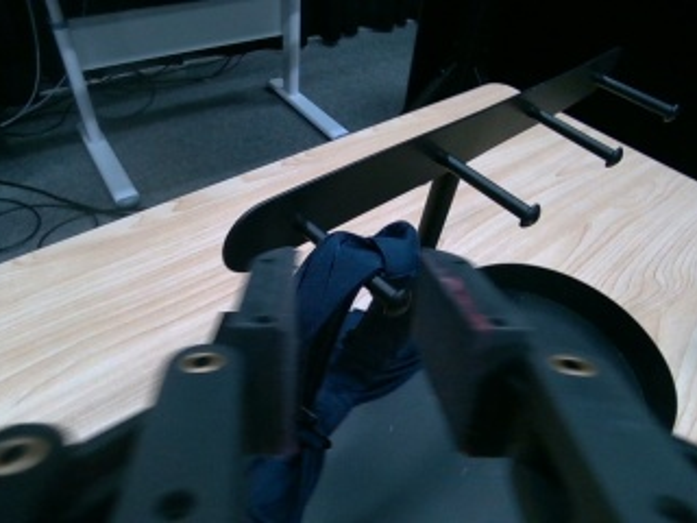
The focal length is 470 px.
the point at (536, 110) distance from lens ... 8.3 in.
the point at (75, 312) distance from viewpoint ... 12.8 in.
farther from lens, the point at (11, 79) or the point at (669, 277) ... The point at (11, 79).
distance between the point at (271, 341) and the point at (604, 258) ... 16.5 in.
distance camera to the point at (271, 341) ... 2.9 in.
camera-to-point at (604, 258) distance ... 16.6 in.
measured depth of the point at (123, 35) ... 52.0 in.
